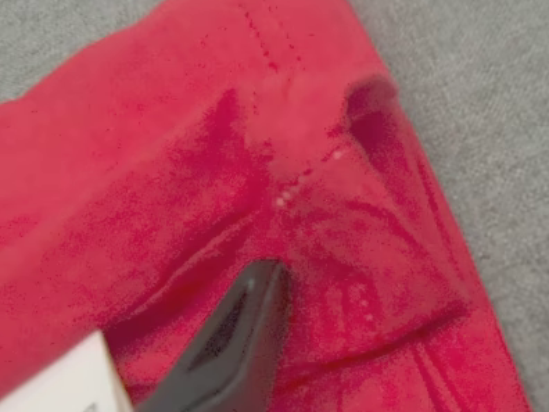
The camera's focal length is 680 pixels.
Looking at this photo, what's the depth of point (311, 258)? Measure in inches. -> 4.1in
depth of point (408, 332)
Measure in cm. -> 9.8cm
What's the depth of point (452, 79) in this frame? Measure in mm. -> 119mm
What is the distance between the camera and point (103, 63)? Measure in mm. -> 144mm
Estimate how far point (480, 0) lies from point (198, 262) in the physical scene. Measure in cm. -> 7.1cm
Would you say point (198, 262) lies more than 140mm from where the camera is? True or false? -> false
